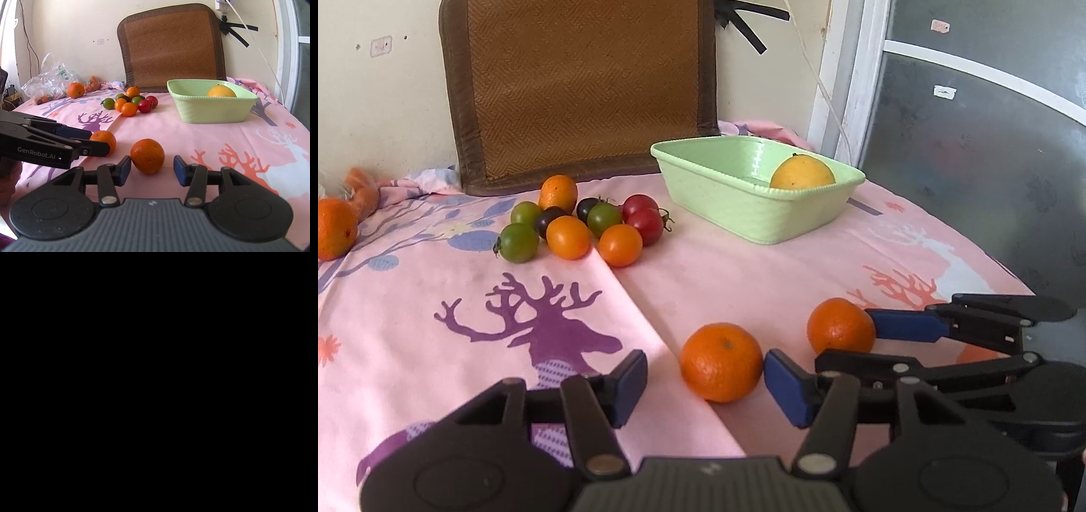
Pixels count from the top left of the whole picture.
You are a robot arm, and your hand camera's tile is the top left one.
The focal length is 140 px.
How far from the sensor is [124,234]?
3.8 cm

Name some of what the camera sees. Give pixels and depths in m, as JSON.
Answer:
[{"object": "crumpled plastic bag", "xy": [50, 81], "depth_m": 0.513}, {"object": "green basket", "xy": [211, 112], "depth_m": 0.229}, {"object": "yellow fruit", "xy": [221, 91], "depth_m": 0.230}]

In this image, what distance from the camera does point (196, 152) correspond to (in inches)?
7.15

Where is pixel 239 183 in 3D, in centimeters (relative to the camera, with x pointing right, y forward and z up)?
(5.2, 6.9, -3.4)

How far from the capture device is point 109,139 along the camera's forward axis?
0.600 feet

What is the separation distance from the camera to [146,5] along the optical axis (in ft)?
1.372

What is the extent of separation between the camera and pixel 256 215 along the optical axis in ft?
0.127

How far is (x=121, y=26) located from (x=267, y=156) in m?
0.613

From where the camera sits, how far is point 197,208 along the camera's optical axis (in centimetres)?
5.2

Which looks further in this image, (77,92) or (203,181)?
(77,92)

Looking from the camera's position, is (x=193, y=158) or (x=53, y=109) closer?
(x=193, y=158)

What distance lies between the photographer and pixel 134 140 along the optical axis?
217 millimetres

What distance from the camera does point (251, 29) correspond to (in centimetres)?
35.5

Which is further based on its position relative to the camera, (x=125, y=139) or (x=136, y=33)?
(x=136, y=33)

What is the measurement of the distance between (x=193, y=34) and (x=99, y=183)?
528mm

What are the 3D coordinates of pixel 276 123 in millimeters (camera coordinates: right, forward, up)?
(264, 223, 2)

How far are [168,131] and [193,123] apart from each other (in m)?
0.051

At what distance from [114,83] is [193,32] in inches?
14.77
